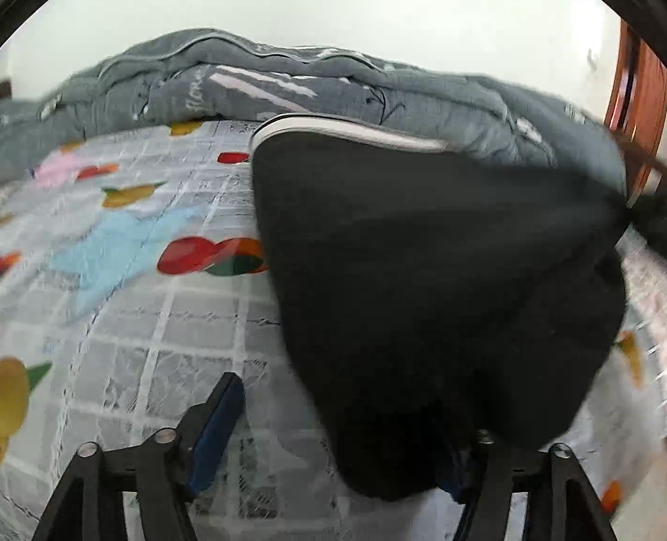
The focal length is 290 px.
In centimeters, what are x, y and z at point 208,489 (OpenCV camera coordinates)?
(-4.5, 7.6, 7.4)

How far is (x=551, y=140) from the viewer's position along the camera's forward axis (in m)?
0.49

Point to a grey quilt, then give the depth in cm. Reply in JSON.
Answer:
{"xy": [283, 85], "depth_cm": 39.6}

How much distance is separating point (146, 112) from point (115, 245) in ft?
1.27

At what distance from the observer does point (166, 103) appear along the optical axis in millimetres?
385

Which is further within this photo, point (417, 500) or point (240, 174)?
point (240, 174)

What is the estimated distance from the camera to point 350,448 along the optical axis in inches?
3.63

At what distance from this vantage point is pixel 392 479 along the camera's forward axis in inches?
3.33

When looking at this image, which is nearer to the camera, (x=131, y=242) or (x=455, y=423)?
(x=455, y=423)

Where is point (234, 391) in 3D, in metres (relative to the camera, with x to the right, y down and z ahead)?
(-0.037, 0.044, 0.096)

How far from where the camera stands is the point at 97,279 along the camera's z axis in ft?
0.47

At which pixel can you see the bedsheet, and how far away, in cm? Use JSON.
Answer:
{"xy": [150, 306], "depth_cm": 13.5}

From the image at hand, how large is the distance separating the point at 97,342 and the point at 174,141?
0.39 metres

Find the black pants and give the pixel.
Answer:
(424, 269)

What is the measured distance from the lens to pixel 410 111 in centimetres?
44.4

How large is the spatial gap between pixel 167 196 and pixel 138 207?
0.03 metres

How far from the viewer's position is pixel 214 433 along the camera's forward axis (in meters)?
0.07

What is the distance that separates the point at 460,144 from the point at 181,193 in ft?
1.63

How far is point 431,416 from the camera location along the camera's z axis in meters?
0.09

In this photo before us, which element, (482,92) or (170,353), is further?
(482,92)
